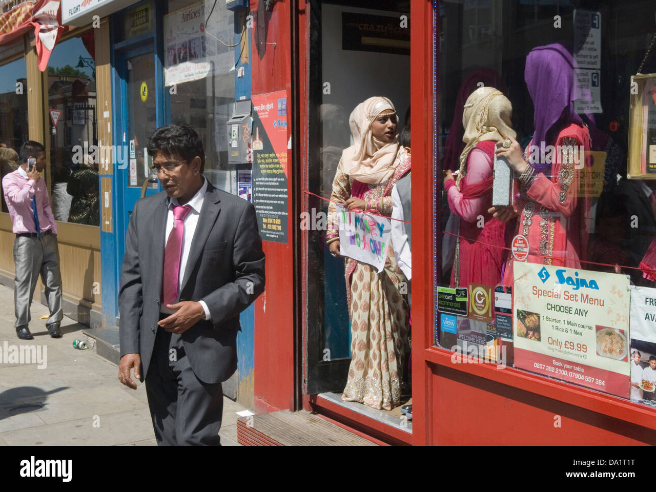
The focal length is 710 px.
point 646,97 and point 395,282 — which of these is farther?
point 395,282

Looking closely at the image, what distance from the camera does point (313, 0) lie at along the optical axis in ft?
15.3

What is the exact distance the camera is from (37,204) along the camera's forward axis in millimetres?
7877

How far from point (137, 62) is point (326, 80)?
329 cm

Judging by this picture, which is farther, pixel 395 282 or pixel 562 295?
pixel 395 282

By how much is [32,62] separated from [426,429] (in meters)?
8.24

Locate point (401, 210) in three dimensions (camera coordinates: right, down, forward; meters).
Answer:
(0.45, -0.22, 4.30)

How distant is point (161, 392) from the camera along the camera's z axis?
3240 millimetres

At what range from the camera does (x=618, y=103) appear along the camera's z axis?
2841 mm

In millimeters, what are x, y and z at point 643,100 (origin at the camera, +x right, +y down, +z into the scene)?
(1213, -561, 2731)

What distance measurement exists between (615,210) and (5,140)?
10669mm

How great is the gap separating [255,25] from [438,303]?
98.9 inches

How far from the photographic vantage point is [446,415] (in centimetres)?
363

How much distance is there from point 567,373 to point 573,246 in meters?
0.54

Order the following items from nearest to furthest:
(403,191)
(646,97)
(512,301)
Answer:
(646,97) → (512,301) → (403,191)

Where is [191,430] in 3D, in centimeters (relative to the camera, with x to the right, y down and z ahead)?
(-60, 81, 311)

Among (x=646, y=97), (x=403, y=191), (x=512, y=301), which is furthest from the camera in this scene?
(x=403, y=191)

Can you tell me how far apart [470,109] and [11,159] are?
9.44 meters

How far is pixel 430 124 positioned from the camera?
3653 mm

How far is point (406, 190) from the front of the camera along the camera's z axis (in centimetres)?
432

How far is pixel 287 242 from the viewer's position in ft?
15.7

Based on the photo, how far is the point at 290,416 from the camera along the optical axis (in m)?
4.71

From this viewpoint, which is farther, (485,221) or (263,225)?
(263,225)
